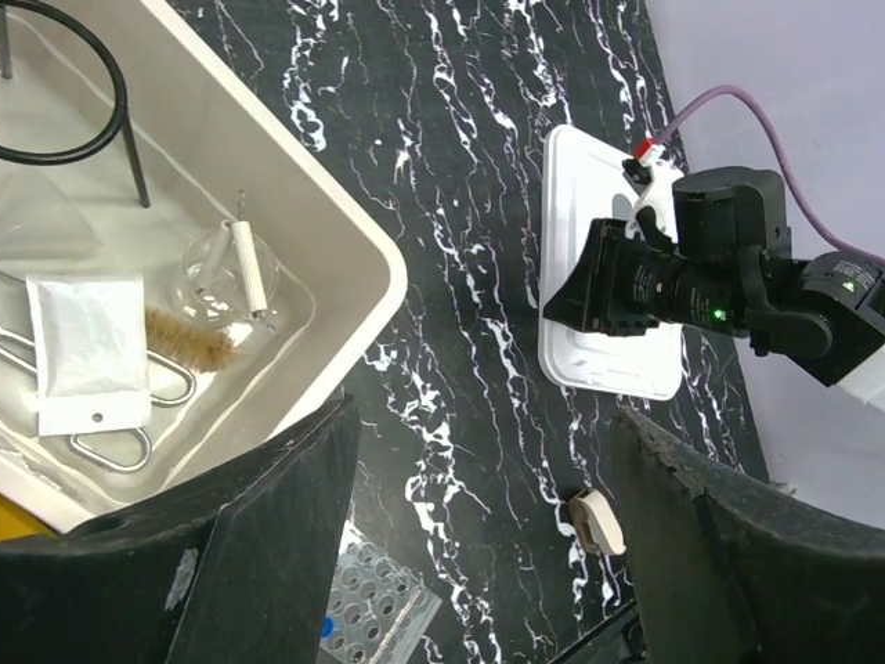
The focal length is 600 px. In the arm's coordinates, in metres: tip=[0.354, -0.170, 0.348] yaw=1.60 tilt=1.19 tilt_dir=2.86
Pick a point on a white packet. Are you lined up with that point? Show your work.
White packet: at (86, 307)
Where the gripper would land, going straight down: (202, 440)
Offset right in the picture ≈ -0.073 m
Offset up in the picture ≈ 0.077 m
Picture right, in the arm's axes = (cos(yaw), sin(yaw)) = (cos(1.60), sin(1.60)) = (-0.029, 1.000)
Picture up, in the arm's axes = (-sin(yaw), cos(yaw)) = (-1.000, -0.029)
Move = offset right × picture right + offset up × picture up = -0.073 × (-0.029, 1.000) + 0.077 × (-1.000, -0.029) = (-0.075, -0.075) m
Target = tip + move = (0.354, -0.170) + (-0.075, -0.075) = (0.279, -0.245) m
Length of the move = √((-0.075)² + (-0.075)²) = 0.106 m
Lined up (within 0.02 m)? 0.106 ≥ 0.02, so no
